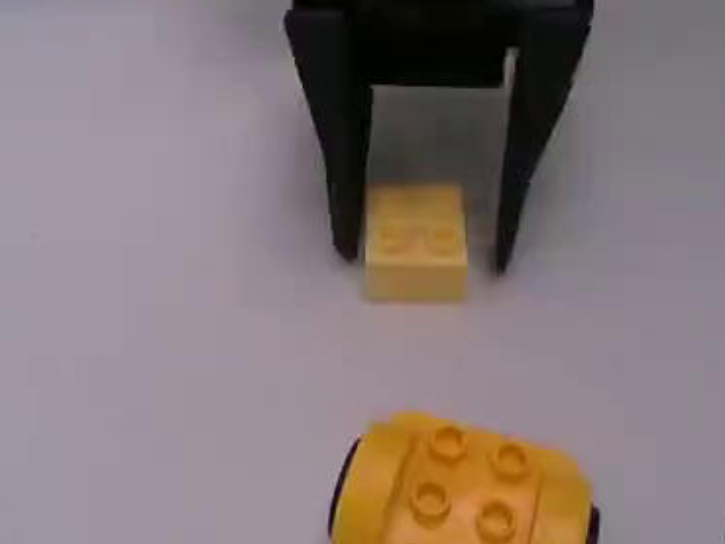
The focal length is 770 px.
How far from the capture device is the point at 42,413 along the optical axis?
23.1cm

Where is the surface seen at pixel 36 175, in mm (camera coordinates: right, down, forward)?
(-130, -39, 304)

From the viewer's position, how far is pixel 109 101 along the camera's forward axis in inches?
13.19

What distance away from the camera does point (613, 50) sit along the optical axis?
0.347 metres

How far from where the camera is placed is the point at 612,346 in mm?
240

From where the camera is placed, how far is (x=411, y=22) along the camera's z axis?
0.232 metres

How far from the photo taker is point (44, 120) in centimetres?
32.8

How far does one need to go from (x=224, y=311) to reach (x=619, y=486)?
0.132m

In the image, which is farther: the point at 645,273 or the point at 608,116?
the point at 608,116

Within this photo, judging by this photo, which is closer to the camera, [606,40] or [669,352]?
[669,352]

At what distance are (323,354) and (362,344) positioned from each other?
0.042 ft

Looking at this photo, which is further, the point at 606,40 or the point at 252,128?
the point at 606,40

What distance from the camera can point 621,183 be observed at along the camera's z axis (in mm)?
288

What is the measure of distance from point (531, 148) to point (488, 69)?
32mm

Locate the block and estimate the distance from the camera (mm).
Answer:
(415, 248), 248 mm

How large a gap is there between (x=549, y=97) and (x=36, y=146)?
210mm

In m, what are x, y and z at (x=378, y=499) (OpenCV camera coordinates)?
(0.004, 0.052, 0.177)

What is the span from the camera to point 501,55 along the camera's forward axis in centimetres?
24.5
